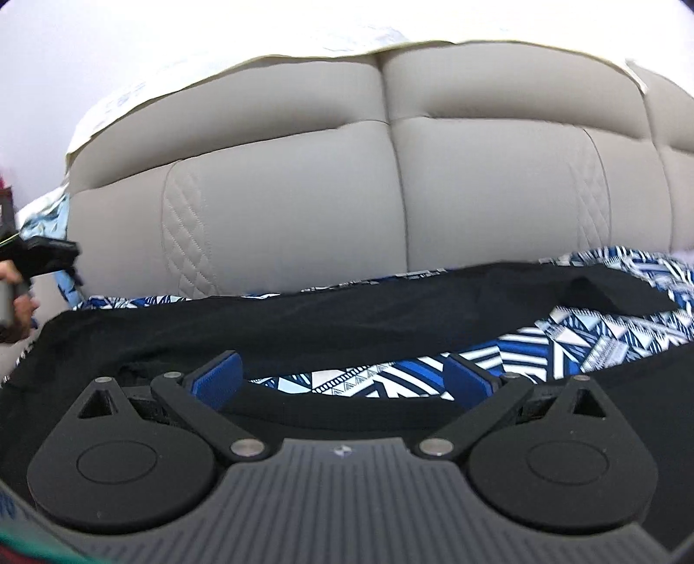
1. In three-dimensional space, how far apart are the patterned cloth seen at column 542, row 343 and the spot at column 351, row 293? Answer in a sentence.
Measured in 3D, the distance from the patterned cloth seen at column 542, row 343 to the spot at column 351, row 293 is 24.3 cm.
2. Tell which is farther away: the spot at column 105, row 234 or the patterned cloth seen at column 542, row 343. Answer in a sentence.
Comparing how far the spot at column 105, row 234 and the patterned cloth seen at column 542, row 343 are from the camera, the farther is the spot at column 105, row 234.
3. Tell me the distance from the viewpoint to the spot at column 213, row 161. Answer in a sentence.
The camera is separated from the spot at column 213, row 161 by 46.3 cm.
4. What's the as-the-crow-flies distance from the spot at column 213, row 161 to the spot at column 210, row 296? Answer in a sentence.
The 3D distance between the spot at column 213, row 161 and the spot at column 210, row 296 comes to 21.3 cm.
